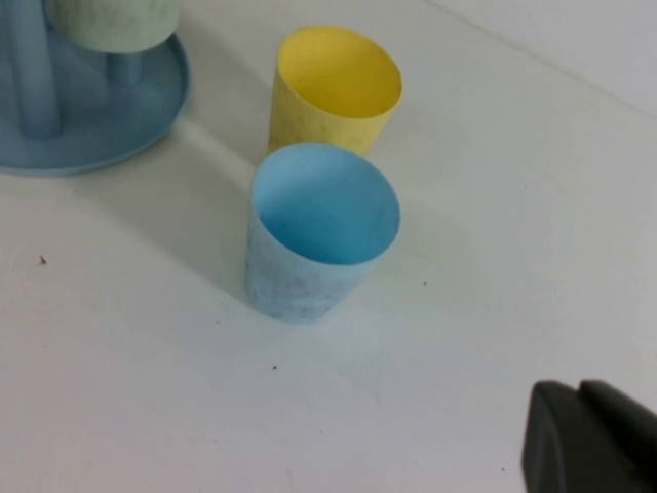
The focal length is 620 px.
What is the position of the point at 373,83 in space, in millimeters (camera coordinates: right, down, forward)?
(29, -110, 388)

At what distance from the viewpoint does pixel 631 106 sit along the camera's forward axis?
55.5 cm

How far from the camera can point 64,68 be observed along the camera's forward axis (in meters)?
0.42

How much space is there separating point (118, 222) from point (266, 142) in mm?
118

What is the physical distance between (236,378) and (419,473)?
110 millimetres

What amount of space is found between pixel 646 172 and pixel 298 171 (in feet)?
1.09

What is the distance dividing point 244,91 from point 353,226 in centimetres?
16.4

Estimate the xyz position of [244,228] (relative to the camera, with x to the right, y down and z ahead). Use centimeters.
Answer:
(-5.1, -2.0, 38.7)

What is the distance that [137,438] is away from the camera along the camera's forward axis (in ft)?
1.00

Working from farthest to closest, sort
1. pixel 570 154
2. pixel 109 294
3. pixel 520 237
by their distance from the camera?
pixel 570 154
pixel 520 237
pixel 109 294

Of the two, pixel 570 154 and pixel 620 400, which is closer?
pixel 620 400

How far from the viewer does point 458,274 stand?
16.13 inches

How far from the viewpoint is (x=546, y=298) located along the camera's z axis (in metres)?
0.42

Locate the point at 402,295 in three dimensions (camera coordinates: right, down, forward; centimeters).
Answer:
(4.8, 2.2, 39.0)

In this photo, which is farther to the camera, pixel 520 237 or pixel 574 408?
pixel 520 237

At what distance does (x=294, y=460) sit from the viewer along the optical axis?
31.9 cm

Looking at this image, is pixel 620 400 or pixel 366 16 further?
pixel 366 16

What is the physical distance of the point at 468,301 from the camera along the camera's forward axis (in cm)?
40.0

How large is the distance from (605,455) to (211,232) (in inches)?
12.39

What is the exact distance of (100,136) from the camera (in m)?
0.40

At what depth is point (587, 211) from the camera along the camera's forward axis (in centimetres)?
47.1

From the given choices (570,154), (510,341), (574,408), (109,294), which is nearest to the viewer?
(574,408)
